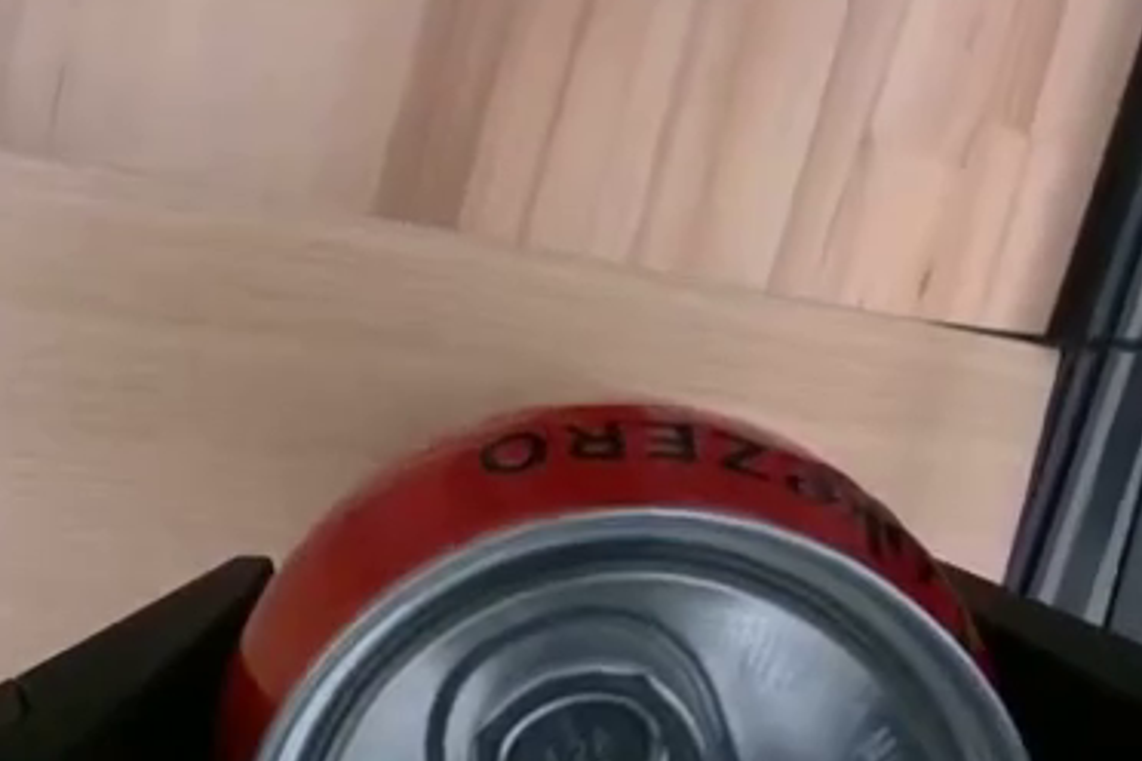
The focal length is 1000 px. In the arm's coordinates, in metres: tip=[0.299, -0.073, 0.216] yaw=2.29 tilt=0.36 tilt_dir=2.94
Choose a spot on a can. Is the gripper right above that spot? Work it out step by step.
Can: pixel (621, 737)
Where the gripper would land: (592, 592)
Offset right in the image ≈ -0.011 m (as if seen from straight overhead; perspective puts the point's pixel right of the landing spot)
Offset up in the image ≈ 0.001 m
Image right, in the arm's axes = (cos(yaw), sin(yaw)) = (cos(2.29), sin(2.29)) = (-0.659, 0.752)
Image up, in the arm's axes = (-sin(yaw), cos(yaw)) = (-0.752, -0.659)
Move = offset right × image right + offset up × image up = -0.011 × (-0.659, 0.752) + 0.001 × (-0.752, -0.659) = (0.006, -0.009) m
Goal = tip + move = (0.299, -0.073) + (0.006, -0.009) = (0.305, -0.082) m
Distance to move = √(0.006² + (-0.009)²) = 0.011 m
Lined up (within 0.02 m)? 0.011 < 0.02, so yes
